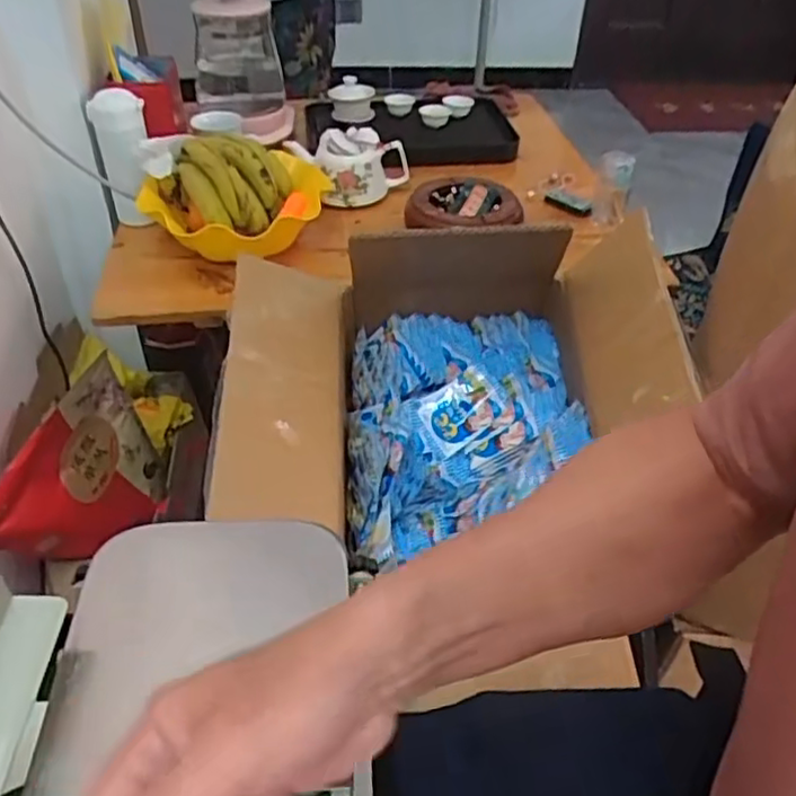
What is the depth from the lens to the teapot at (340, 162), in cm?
108.9
